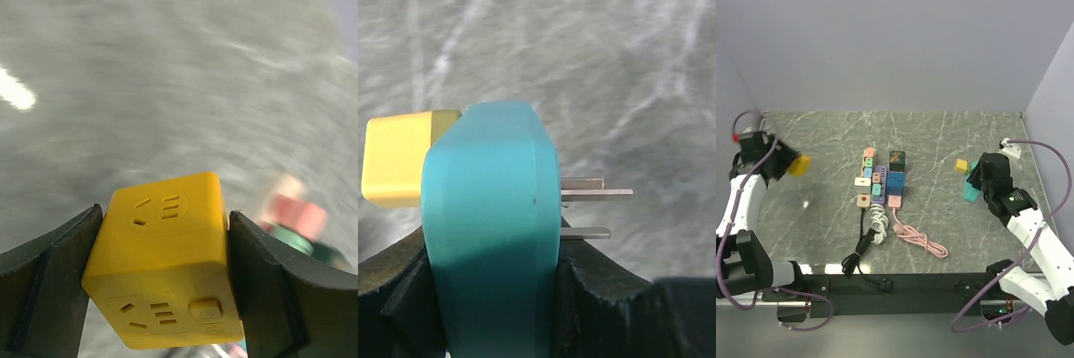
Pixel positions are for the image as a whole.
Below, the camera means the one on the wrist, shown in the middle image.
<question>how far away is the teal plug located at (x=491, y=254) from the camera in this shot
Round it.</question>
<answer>about 9 cm</answer>
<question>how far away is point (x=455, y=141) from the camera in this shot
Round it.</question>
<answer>about 9 cm</answer>
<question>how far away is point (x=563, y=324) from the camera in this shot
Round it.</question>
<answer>about 8 cm</answer>
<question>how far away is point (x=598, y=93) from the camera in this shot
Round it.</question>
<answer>about 33 cm</answer>
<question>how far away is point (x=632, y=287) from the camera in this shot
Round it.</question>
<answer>about 7 cm</answer>
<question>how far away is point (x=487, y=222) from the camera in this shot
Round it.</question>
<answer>about 8 cm</answer>
